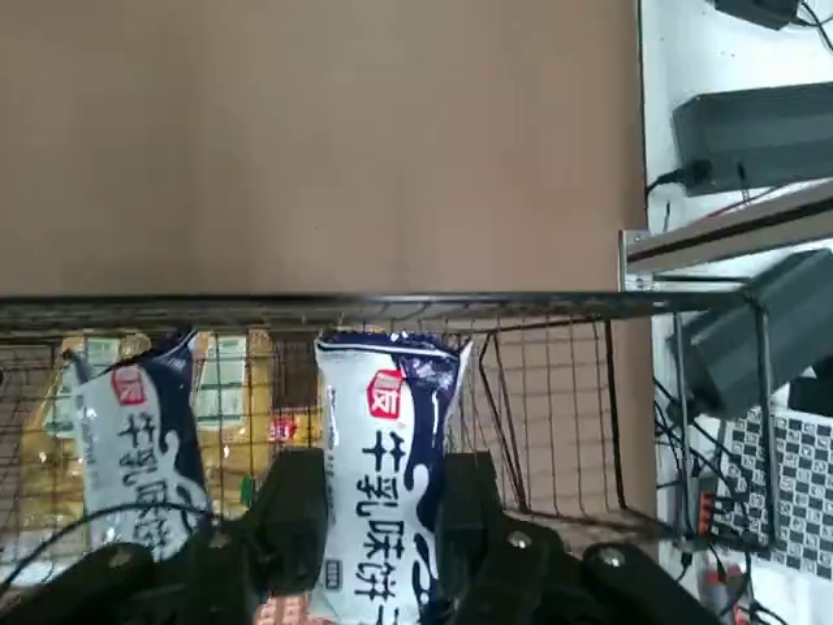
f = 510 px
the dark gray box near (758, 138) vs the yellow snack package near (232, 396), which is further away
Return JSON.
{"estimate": "dark gray box"}
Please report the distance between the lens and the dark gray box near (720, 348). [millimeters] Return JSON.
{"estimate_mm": 621}
